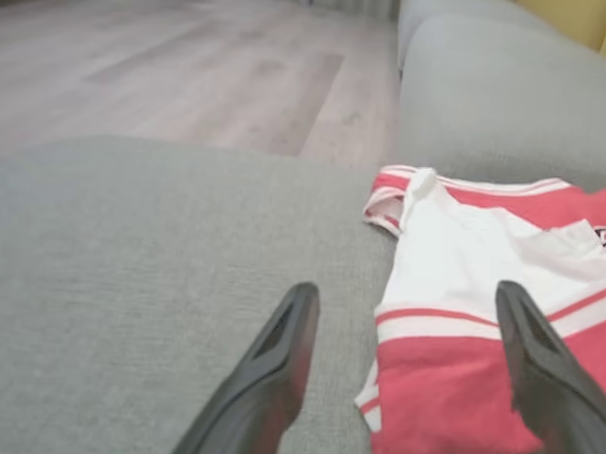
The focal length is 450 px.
Is point (245, 119) more than 72 cm from where the picture was taken? (yes/no)

yes

Distance from camera: which is greater, point (142, 215) or point (536, 279)?

point (142, 215)

depth of point (116, 112)
Answer in centimetres. Round it. Digits only.

136

Seen from the camera, which is farther off, point (97, 47) or point (500, 238)?

point (97, 47)

